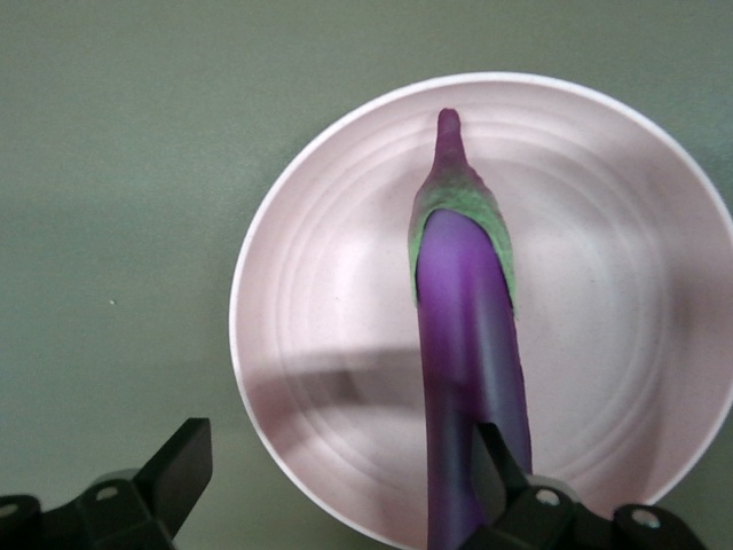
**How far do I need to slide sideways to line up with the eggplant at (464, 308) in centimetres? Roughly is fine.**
4 cm to the right

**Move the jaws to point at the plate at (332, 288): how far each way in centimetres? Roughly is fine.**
1 cm to the left, 6 cm up

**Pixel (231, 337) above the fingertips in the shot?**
yes

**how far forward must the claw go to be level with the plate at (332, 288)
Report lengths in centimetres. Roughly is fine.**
3 cm

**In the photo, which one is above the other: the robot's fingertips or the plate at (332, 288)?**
the plate at (332, 288)

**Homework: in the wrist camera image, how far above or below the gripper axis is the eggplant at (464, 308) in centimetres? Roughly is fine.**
5 cm up

